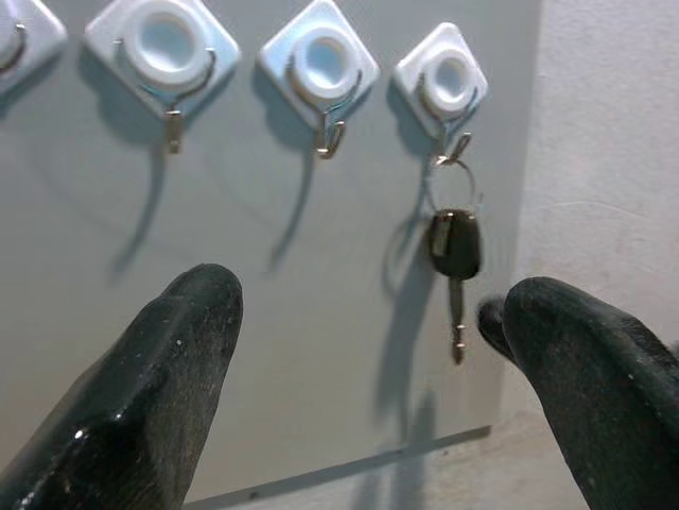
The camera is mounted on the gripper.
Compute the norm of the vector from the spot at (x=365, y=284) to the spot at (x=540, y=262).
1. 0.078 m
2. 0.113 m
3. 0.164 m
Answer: 2. 0.113 m
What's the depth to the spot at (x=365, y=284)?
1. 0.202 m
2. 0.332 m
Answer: 1. 0.202 m
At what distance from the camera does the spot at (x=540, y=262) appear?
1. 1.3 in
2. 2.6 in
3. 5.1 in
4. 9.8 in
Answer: 4. 9.8 in
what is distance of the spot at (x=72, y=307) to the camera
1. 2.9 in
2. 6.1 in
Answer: 2. 6.1 in
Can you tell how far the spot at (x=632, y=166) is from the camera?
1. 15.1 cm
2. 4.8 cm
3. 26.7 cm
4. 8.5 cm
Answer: 3. 26.7 cm
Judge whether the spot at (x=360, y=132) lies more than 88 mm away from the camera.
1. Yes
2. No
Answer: 1. Yes
